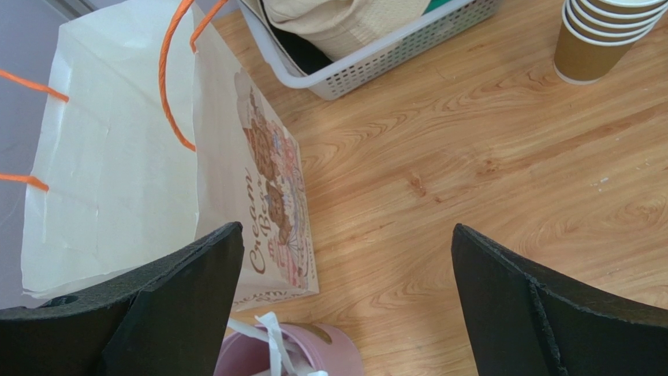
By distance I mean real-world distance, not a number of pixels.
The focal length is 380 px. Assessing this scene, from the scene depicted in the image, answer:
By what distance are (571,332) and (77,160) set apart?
0.33 meters

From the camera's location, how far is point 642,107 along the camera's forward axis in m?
0.43

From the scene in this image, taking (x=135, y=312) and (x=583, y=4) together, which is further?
(x=583, y=4)

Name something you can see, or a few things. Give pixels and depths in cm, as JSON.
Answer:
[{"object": "paper bag", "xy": [120, 149], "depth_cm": 33.8}, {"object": "pink cup", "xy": [321, 358], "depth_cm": 30.4}]

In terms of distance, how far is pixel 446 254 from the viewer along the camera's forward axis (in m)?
0.43

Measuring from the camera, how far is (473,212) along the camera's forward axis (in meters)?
0.44

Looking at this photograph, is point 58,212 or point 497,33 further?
point 497,33

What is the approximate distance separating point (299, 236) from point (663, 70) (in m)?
0.48

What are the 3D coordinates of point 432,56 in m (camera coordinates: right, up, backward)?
(0.139, 0.185, -0.522)

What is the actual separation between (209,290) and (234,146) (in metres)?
0.20

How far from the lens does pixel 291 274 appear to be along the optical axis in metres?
0.36

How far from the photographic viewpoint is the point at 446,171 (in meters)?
0.46

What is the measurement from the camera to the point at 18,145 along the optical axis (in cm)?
40.8

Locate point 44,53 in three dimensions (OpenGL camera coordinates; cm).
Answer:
(-37.4, 17.4, -49.4)

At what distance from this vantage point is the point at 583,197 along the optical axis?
1.351ft

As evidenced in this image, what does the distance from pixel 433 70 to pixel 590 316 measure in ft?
1.63

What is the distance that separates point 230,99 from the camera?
31.1 cm

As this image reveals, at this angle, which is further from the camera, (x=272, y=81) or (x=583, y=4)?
(x=272, y=81)
